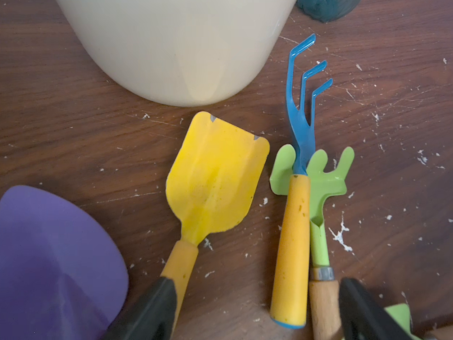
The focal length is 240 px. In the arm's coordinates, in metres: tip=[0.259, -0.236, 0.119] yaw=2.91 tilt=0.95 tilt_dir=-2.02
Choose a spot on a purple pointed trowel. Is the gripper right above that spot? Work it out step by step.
Purple pointed trowel: pixel (53, 271)
Going straight down, the gripper lands at: (216, 274)
Error right in the image: about -0.106 m
Error up in the image: about 0.003 m
Image right, in the arm's axes = (cos(yaw), sin(yaw)) = (cos(2.91), sin(2.91)) = (-0.973, 0.230)
Image up, in the arm's axes = (-sin(yaw), cos(yaw)) = (-0.230, -0.973)
Move = error right * image right + error up * image up = -0.106 * (-0.973, 0.230) + 0.003 * (-0.230, -0.973) = (0.102, -0.027) m
Target = tip + move = (0.259, -0.236) + (0.102, -0.027) = (0.361, -0.263) m
Length of the move = sqrt(0.102^2 + (-0.027)^2) = 0.106 m
Lined up (within 0.02 m)? 0.106 >= 0.02, so no
